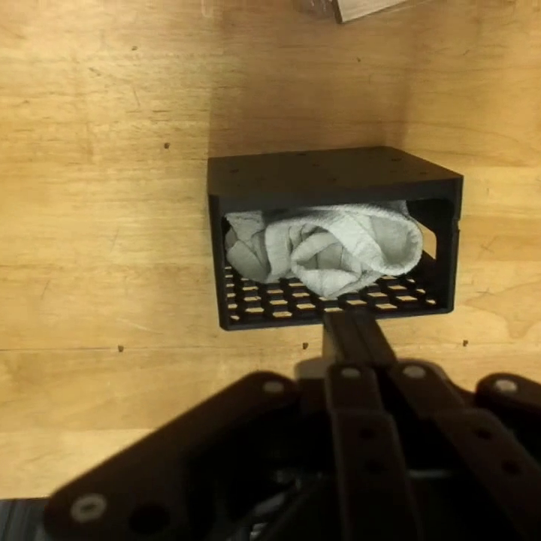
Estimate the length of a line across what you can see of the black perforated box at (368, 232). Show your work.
Actual span ≈ 12.9 cm
Edges: (212, 244), (457, 226)
Apparent span = √((457 - 212)² + (244 - 226)²) = 246 px
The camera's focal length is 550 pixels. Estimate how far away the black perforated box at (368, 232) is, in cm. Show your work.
Distance from the camera = focal length × actual span / apparent span = 550 × 12.9 / 246 = 28.8 cm
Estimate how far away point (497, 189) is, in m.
0.431
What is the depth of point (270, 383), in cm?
12.0
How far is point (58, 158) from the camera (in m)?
0.398
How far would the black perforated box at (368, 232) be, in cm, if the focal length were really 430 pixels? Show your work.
Distance from the camera = focal length × actual span / apparent span = 430 × 12.9 / 246 = 22.5 cm
